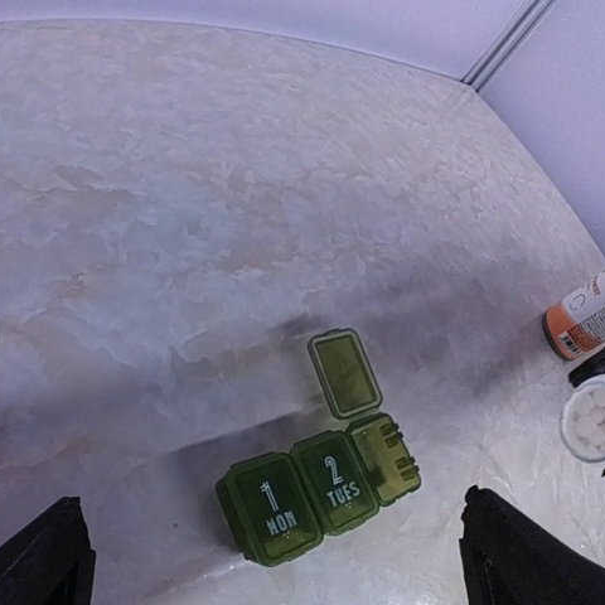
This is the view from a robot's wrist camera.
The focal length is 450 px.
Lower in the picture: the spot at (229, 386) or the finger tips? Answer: The finger tips
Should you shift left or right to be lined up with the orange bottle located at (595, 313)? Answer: Right
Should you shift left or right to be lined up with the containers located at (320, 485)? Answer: Right
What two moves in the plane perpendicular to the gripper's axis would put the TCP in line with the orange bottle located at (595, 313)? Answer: Right: 26.1 cm / down: 4.9 cm
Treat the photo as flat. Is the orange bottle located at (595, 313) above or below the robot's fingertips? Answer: Above
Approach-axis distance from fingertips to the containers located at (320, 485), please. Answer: ~5.3 cm
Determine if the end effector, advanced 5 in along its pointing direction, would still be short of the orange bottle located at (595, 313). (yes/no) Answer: Yes
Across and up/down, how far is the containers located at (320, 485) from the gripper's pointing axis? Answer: Right: 1.9 cm / down: 4.9 cm
